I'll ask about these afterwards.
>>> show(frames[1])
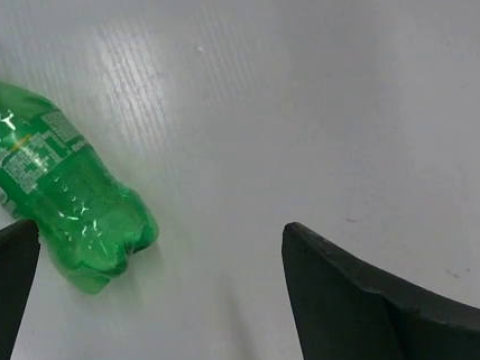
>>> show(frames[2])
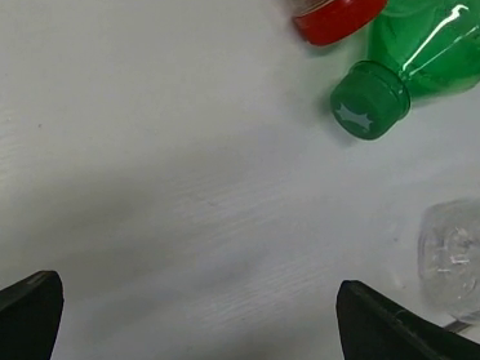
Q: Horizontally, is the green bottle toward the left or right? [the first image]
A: Left
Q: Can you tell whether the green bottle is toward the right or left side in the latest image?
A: Right
